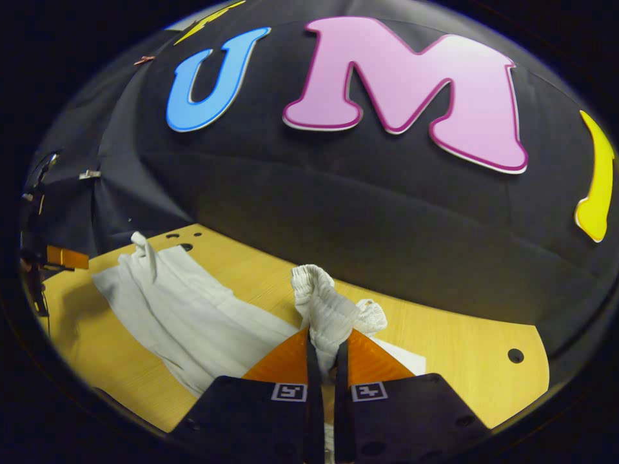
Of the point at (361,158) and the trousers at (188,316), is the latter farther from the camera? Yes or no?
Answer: No.
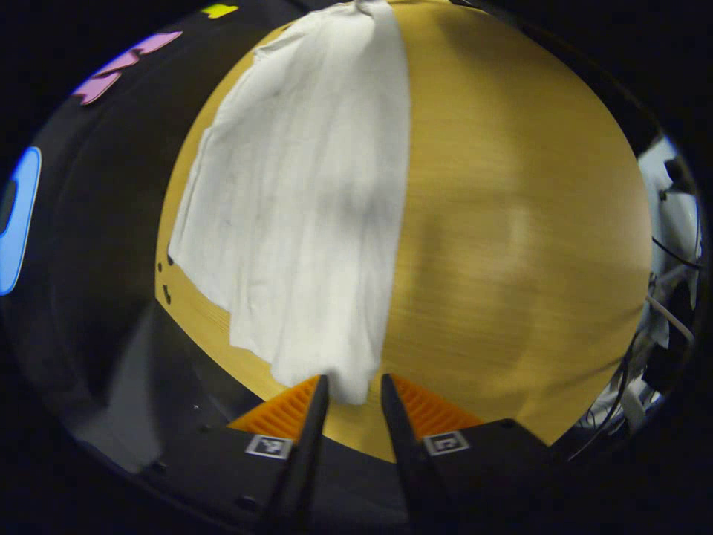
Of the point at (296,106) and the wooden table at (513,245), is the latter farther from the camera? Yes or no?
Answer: No.
